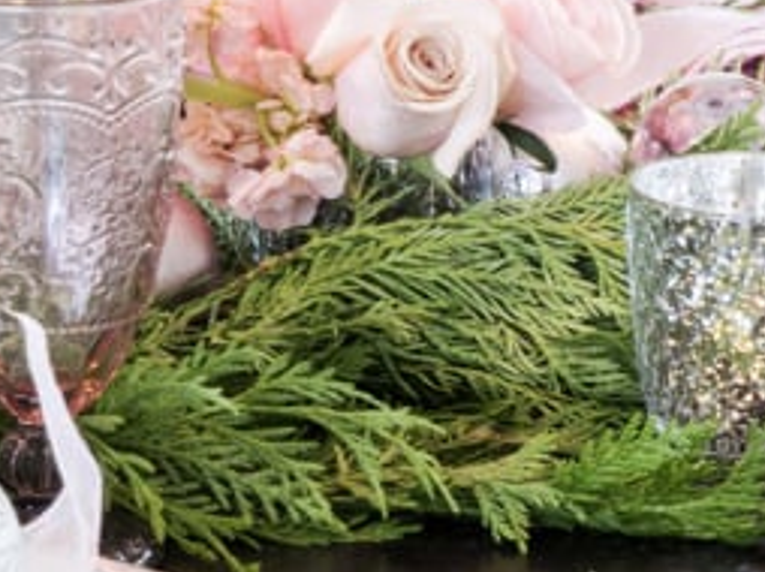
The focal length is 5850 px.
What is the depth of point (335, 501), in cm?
194.0
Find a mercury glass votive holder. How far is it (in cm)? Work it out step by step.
Location: (760, 290)
Opposite edges: (736, 453), (760, 155)
Size in pixels = √((760 - 736)² + (453 - 155)²) = 299 px
Real size ≈ 10.0 cm
Depth = focal length × real size / size in pixels = 5850 × 10.0 / 299 = 195.7 cm
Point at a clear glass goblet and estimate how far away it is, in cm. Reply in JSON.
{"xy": [43, 155], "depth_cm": 186.7}
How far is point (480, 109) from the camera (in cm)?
211.2
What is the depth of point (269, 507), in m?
1.906
